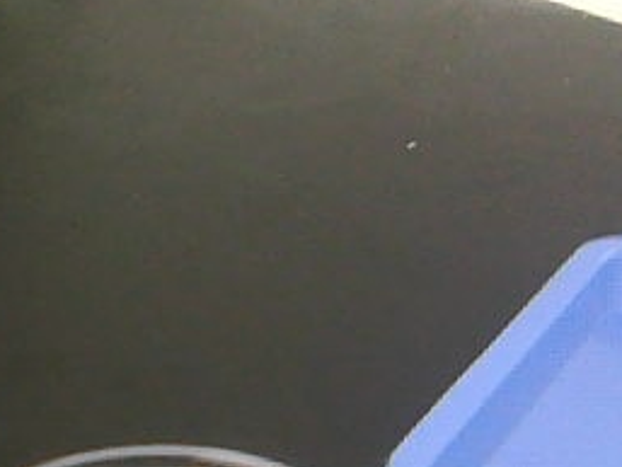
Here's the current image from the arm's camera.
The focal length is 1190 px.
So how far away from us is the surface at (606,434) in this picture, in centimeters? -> 55.8
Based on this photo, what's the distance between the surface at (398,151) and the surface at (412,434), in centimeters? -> 31.6
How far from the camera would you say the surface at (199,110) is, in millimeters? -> 779
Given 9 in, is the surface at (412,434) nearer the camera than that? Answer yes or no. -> No.
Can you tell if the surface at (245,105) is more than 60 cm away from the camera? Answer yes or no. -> Yes.
